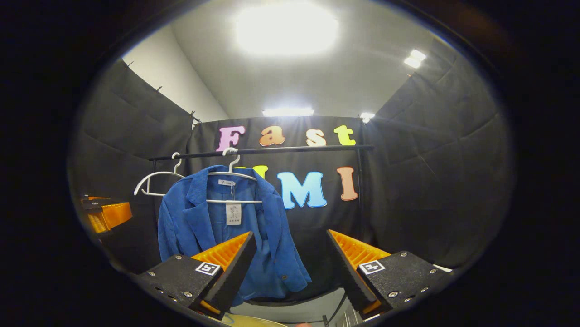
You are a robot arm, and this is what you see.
Of the surface at column 374, row 166 and the surface at column 238, row 105, the one with the larger depth is the surface at column 238, row 105.
Of the surface at column 277, row 238 and the surface at column 295, row 91, the one with the larger depth is the surface at column 295, row 91.
Of the surface at column 402, row 221 and the surface at column 389, row 83, the one with the larger depth is the surface at column 389, row 83.
